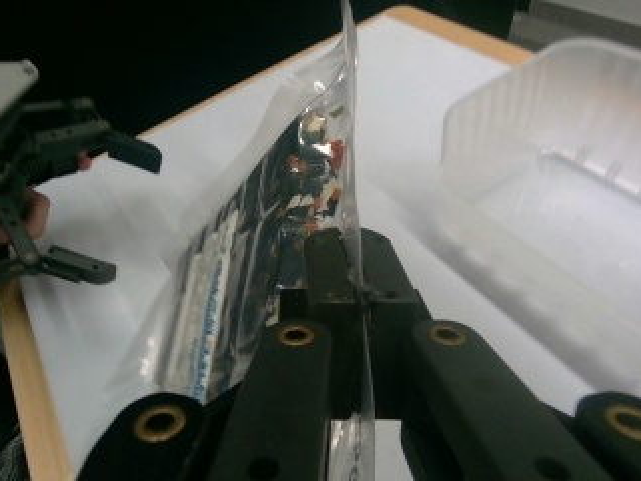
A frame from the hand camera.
Measured from the camera, the spot at pixel (x=17, y=119) is 263 millimeters away.
Between the spot at pixel (x=387, y=71) and the spot at pixel (x=567, y=67), the one that comes first in depth is the spot at pixel (x=567, y=67).
In camera coordinates, the spot at pixel (x=395, y=385) has a depth of 79 millimeters.
The 3D distance between the spot at pixel (x=501, y=29) and the spot at pixel (x=567, y=67) comes to 1306 millimeters.
Between the spot at pixel (x=59, y=217) and the spot at pixel (x=361, y=277), the more distant from the lens is the spot at pixel (x=59, y=217).
Measured point to point, the spot at pixel (x=387, y=71) and the spot at pixel (x=59, y=217) are 365 millimeters apart.
Relative to the camera, the spot at pixel (x=501, y=29) sits at a depth of 1418 millimeters.
